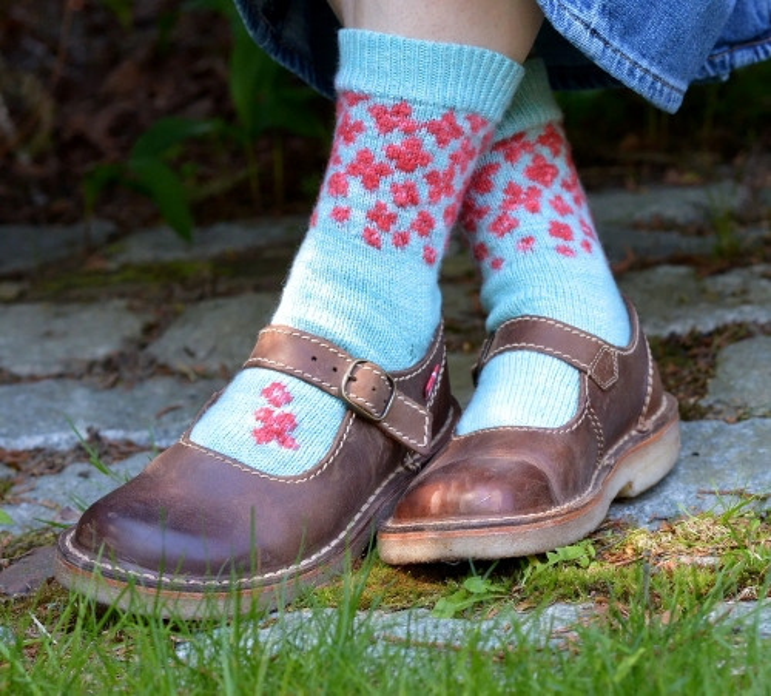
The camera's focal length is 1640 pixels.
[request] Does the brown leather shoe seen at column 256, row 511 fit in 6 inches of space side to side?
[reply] Yes
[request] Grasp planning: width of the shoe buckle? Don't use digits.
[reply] One inch
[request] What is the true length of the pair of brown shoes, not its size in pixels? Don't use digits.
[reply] Thirteen inches
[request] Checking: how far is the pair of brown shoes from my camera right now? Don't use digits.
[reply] Thirty-five inches
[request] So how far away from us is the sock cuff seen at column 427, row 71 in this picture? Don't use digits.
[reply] Thirty-three inches
